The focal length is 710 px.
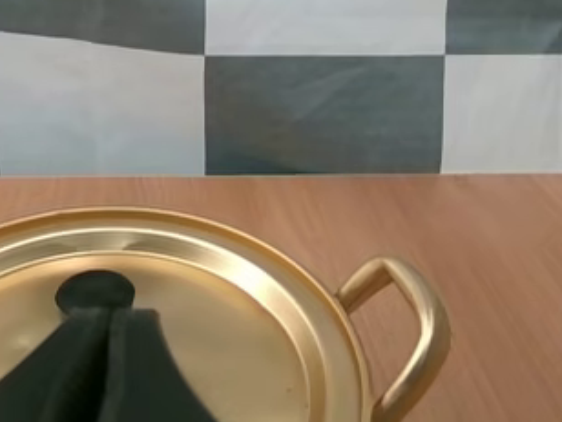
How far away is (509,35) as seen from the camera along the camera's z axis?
471 millimetres

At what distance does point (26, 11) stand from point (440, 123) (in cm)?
28.0

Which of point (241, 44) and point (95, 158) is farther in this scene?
point (95, 158)

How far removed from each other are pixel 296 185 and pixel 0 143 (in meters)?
0.216

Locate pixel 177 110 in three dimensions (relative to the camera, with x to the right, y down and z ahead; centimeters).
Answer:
(-6.8, -6.6, 45.9)

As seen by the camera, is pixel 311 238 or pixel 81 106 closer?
pixel 311 238

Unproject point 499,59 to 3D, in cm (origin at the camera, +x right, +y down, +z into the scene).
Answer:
(14.0, -9.9, 47.5)

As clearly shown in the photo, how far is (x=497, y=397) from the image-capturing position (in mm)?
321

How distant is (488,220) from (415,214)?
4.2 centimetres

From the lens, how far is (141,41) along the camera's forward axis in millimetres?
437

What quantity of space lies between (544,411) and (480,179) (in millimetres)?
198

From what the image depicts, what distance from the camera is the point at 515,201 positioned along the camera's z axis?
46.3 cm

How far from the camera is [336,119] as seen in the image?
469 mm

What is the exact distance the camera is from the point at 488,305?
37.3cm

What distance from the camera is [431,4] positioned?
1.495 ft

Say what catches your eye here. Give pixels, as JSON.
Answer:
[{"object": "dark knob", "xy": [92, 289]}]

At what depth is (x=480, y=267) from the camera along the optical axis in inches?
15.78

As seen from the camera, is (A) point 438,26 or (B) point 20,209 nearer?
(B) point 20,209
